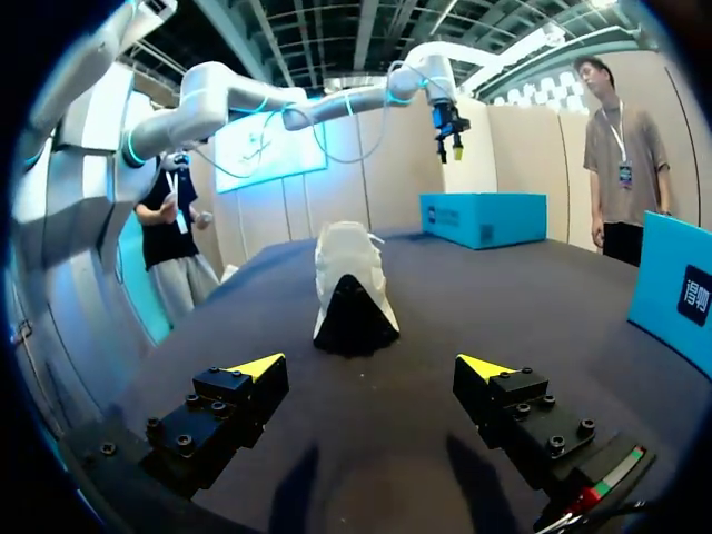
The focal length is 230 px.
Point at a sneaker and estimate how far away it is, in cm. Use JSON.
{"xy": [349, 288], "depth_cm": 20.8}
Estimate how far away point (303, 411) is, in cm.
15.5
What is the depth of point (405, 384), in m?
0.18
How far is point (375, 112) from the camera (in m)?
1.71
